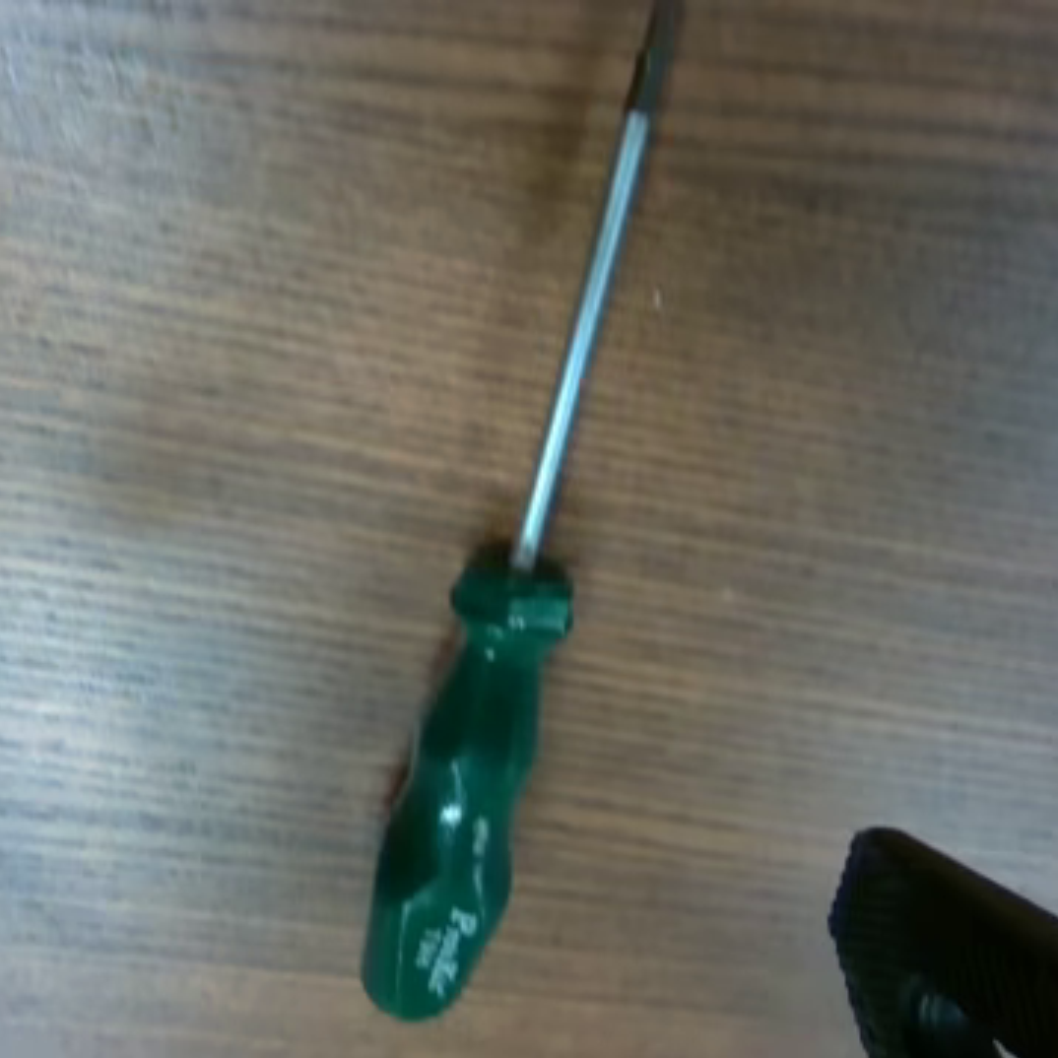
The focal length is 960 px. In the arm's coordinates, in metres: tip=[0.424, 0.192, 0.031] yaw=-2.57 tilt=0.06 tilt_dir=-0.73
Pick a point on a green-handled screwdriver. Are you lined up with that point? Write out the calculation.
Green-handled screwdriver: at (438, 896)
Spot straight below the gripper: (393, 653)
Gap right in the picture ≈ 0.007 m
Gap up in the picture ≈ -0.028 m
Picture right, in the arm's axes = (cos(yaw), sin(yaw)) = (cos(-2.57), sin(-2.57)) = (-0.841, -0.541)
Picture up, in the arm's axes = (-sin(yaw), cos(yaw)) = (0.541, -0.841)
Move = gap right × picture right + gap up × picture up = 0.007 × (-0.841, -0.541) + (-0.028) × (0.541, -0.841) = (-0.021, 0.020) m
New position = tip + move = (0.424, 0.192) + (-0.021, 0.020) = (0.403, 0.212) m
Distance to move = √((-0.021)² + 0.020²) = 0.029 m
Lined up (within 0.02 m)? 0.029 ≥ 0.02, so no
